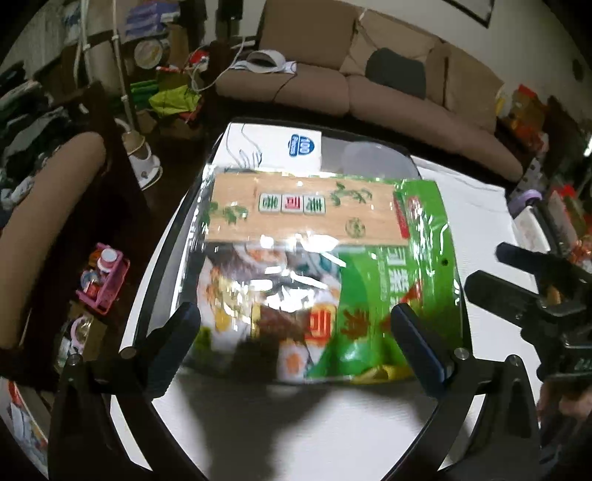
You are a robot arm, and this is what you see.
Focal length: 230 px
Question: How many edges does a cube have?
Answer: 12 edges

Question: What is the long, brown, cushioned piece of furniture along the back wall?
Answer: It is a sofa.

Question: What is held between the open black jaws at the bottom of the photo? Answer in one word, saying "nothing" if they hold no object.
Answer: Nothing

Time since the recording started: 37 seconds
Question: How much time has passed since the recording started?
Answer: 37 seconds

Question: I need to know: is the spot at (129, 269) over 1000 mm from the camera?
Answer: no

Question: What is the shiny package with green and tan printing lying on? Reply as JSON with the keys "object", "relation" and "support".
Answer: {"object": "shiny package", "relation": "on", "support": "tray"}

